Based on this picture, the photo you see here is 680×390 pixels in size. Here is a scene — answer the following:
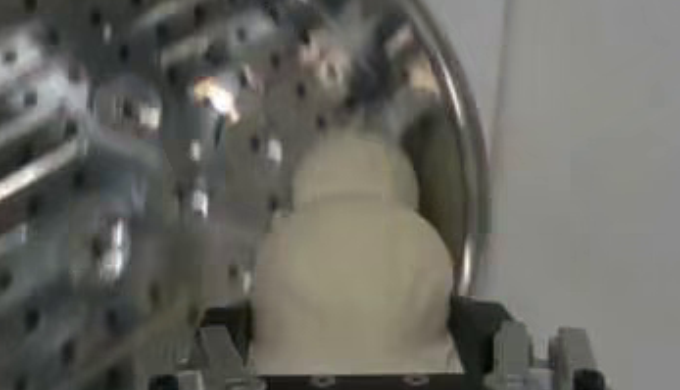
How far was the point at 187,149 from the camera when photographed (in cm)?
34.8

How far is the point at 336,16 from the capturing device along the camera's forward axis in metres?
0.367

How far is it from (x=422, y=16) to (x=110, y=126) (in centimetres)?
17.4

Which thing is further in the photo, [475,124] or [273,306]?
[475,124]

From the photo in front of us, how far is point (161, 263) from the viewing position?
0.336 meters

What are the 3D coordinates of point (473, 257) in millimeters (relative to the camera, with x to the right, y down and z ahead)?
(69, 32, 338)

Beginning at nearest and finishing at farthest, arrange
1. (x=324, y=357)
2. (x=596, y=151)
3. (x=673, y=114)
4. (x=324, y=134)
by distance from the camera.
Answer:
(x=324, y=357) → (x=324, y=134) → (x=673, y=114) → (x=596, y=151)

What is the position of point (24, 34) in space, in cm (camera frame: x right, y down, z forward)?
(-16.0, -8.1, 31.8)

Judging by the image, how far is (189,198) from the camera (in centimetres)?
34.5

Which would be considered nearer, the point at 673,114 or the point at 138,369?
the point at 138,369

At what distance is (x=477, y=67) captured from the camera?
0.623m

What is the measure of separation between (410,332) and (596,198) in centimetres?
35.3

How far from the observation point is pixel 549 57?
608 millimetres

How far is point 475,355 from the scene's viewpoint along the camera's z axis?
19.5 cm

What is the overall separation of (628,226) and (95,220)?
0.375 metres

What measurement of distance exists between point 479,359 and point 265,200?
0.638 feet

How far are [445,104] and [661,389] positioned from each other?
243 mm

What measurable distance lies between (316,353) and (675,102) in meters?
0.383

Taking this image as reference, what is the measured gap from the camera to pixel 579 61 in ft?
1.880

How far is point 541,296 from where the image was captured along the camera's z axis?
0.545 m

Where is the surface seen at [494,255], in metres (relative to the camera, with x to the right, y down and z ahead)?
(0.143, 0.055, 0.604)

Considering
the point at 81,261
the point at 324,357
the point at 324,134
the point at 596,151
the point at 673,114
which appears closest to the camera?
the point at 324,357

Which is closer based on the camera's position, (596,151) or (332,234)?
(332,234)
